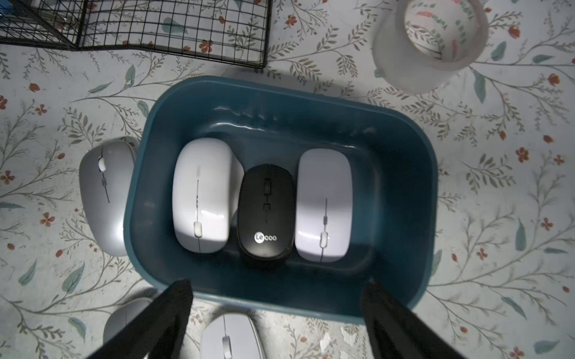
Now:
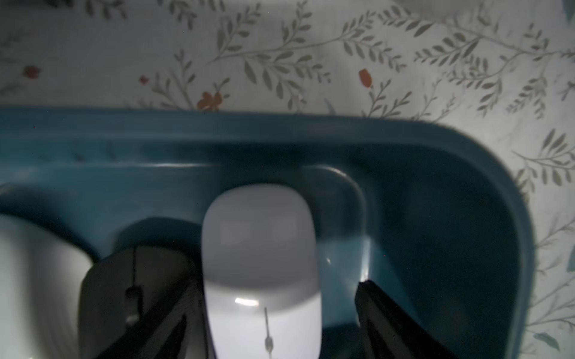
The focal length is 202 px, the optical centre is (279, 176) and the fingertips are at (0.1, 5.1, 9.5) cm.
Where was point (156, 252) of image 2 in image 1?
[278, 168]
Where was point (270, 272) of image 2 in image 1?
[330, 185]
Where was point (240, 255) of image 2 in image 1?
[316, 176]
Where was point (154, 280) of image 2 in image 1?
[277, 177]
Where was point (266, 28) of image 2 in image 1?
[334, 89]
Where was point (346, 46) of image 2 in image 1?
[369, 100]
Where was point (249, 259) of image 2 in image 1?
[320, 178]
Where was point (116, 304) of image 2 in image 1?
[260, 183]
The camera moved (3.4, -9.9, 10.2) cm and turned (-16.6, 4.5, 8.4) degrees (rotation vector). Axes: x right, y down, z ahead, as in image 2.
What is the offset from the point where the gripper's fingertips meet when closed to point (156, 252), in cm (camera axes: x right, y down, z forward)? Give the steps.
Same point in image 1: (278, 168)
Lens distortion: small
Corrected for the turn = (278, 168) rotated by (16.6, -4.5, -8.4) degrees = (256, 108)
Parallax in y = 108 - 252 = -144 px
Pixels from centre = 108 - 176 = -68 px
Depth = (focal length × move down - pixels from centre × move ahead) / parallax = (202 × (-9.9) - (-68) × 10.2) / (-144) = (-1999.8 - (-693.6)) / (-144) = -1306.2 / (-144) = 9.1 cm
Right of the camera ≈ -5.5 cm
Down from the camera ≈ 3.2 cm
Offset = (right, down, depth) - fingertips = (-5.5, 3.2, 9.1) - (0.1, 5.1, 9.5) = (-5.6, -1.9, -0.4) cm
Between the fingers? no
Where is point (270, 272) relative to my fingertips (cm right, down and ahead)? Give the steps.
Same point in image 1: (330, 185)
Lens distortion: small
Corrected for the turn = (330, 185) rotated by (16.6, -4.5, -8.4) degrees = (311, 119)
Parallax in y = 119 - 272 = -153 px
Pixels from centre = 119 - 176 = -57 px
Depth = (focal length × move down - pixels from centre × move ahead) / parallax = (202 × (-9.9) - (-57) × 10.2) / (-153) = (-1999.8 - (-581.4)) / (-153) = -1418.4 / (-153) = 9.3 cm
Right of the camera ≈ -0.4 cm
Down from the camera ≈ 4.1 cm
Offset = (right, down, depth) - fingertips = (-0.4, 4.1, 9.3) - (0.1, 5.1, 9.5) = (-0.5, -1.0, -0.2) cm
Between the fingers? yes
